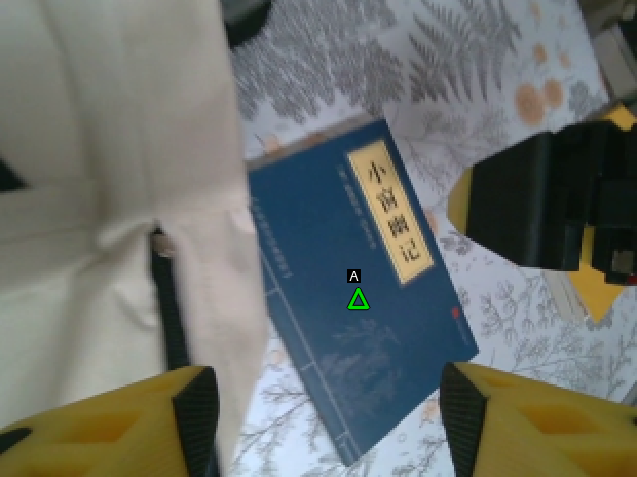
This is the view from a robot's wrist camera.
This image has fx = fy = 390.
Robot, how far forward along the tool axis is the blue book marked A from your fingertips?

13.3 cm

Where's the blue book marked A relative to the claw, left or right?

Right

